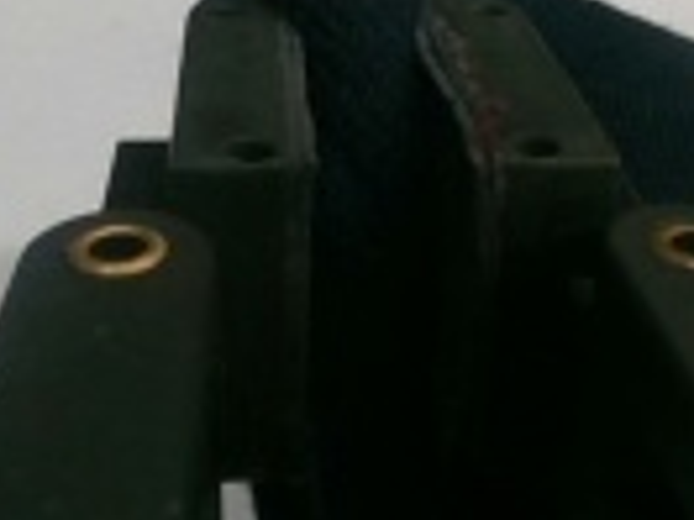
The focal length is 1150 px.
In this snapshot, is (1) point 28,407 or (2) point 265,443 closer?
(1) point 28,407

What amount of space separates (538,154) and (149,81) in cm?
15.8

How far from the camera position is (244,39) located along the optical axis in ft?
0.33

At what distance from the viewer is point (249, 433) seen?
88 mm

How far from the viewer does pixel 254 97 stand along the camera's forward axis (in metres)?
0.09

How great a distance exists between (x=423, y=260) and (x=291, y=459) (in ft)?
0.07

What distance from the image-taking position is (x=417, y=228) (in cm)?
10.0

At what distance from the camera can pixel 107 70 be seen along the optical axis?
232mm

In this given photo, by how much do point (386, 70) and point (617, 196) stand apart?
2.7 cm

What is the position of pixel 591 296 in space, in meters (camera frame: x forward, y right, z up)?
(0.085, 0.018, -0.003)

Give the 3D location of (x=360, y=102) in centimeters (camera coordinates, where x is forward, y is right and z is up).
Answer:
(10.2, 0.1, 1.4)

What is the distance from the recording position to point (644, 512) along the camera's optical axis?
7.6 cm

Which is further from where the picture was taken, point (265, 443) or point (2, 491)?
point (265, 443)

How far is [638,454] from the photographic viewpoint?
0.07m

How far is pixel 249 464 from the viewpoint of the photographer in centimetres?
8.9

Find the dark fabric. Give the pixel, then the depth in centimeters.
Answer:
[365, 123], 10.1 centimeters
